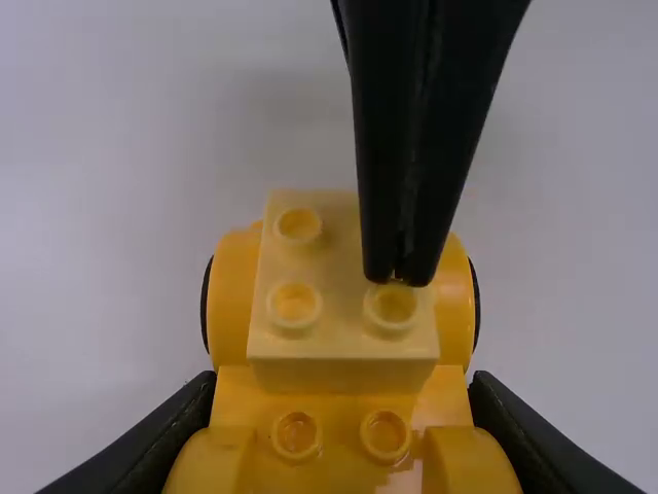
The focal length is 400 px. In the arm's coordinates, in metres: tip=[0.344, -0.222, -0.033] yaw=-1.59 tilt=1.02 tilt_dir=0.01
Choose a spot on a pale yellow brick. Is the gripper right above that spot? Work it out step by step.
Pale yellow brick: pixel (334, 262)
Where the gripper would land: (339, 396)
Error right in the picture ≈ 0.001 m
Error up in the picture ≈ 0.015 m
Picture right, in the arm's axes = (cos(yaw), sin(yaw)) = (cos(-1.59), sin(-1.59)) = (-0.019, -1.000)
Picture up, in the arm's axes = (-sin(yaw), cos(yaw)) = (1.000, -0.019)
Move = error right × picture right + error up × picture up = 0.001 × (-0.019, -1.000) + 0.015 × (1.000, -0.019) = (0.015, -0.001) m
New position = tip + move = (0.344, -0.222) + (0.015, -0.001) = (0.359, -0.223) m
Distance to move = √(0.015² + (-0.001)²) = 0.015 m
Lined up (within 0.02 m)? 0.015 < 0.02, so yes
